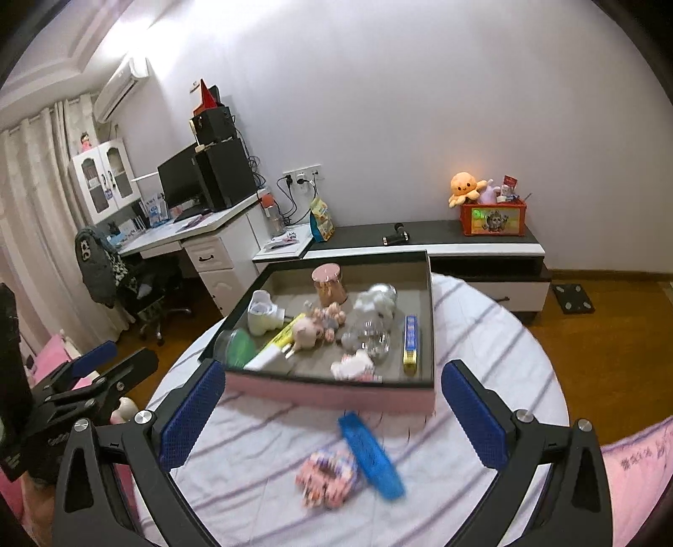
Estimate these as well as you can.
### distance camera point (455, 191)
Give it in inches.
Roughly 40.8 in.

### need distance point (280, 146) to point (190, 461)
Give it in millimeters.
About 1484 mm apart.

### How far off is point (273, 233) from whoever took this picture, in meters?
Estimated at 1.505 m.

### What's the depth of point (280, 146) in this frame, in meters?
Maybe 1.300 m.

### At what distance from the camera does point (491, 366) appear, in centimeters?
Estimated at 24.0 cm.

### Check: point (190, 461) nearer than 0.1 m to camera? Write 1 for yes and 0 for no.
0

